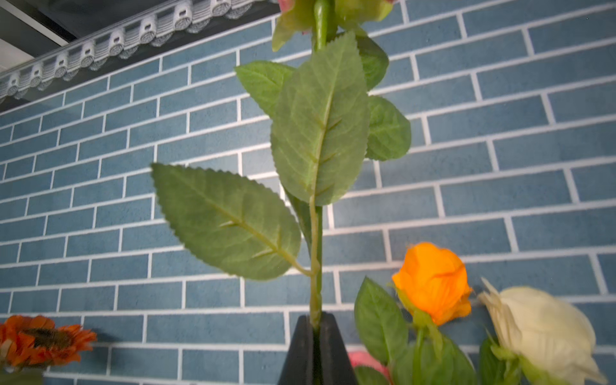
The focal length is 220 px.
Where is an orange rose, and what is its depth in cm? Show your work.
Pixel: (431, 278)
Edges: (414, 306), (460, 259)
Apparent size = √((460 - 414)² + (306 - 259)²) = 66 px
Actual size ≈ 5.5 cm
Distance from the camera = focal length · actual size / apparent size = 220 · 5.5 / 66 = 18.3 cm
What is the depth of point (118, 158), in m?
0.384
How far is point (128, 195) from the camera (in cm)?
36.3
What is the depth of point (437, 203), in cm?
25.3
